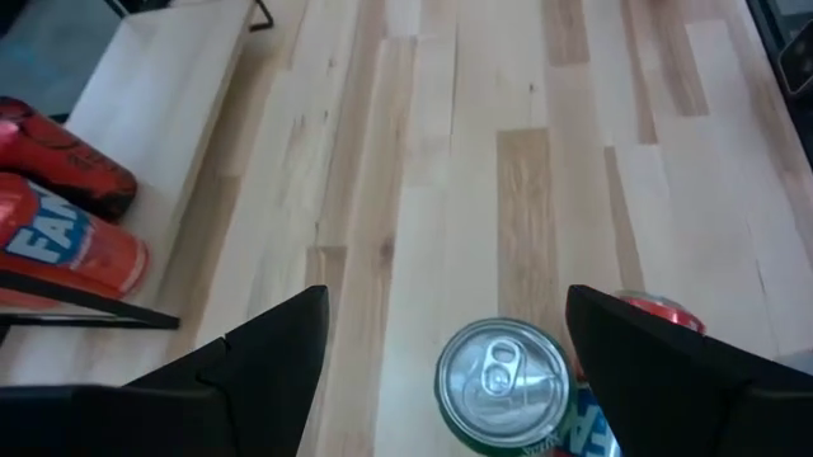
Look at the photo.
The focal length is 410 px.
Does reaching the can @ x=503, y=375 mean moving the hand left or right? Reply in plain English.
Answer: Hmm, right.
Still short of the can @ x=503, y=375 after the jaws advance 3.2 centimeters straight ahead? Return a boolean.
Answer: true
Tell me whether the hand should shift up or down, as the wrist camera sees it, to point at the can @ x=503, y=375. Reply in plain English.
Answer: The answer is down.
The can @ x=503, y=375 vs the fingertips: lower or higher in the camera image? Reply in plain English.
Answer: In the camera image, the can @ x=503, y=375 appears lower than the fingertips.
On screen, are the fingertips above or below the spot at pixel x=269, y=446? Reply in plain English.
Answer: In the image, the fingertips are above the spot at pixel x=269, y=446.
